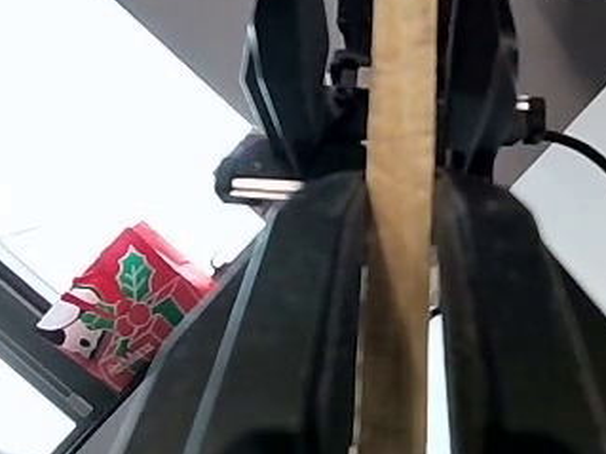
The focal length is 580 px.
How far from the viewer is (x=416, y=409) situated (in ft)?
0.291

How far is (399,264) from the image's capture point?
9.2cm

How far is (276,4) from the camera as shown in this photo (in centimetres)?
12.5

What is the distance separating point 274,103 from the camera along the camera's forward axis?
13.7 centimetres

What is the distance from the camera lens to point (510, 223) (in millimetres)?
74

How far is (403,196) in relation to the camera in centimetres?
9.5

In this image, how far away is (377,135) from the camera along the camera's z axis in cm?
9.8

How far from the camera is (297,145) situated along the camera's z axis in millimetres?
146
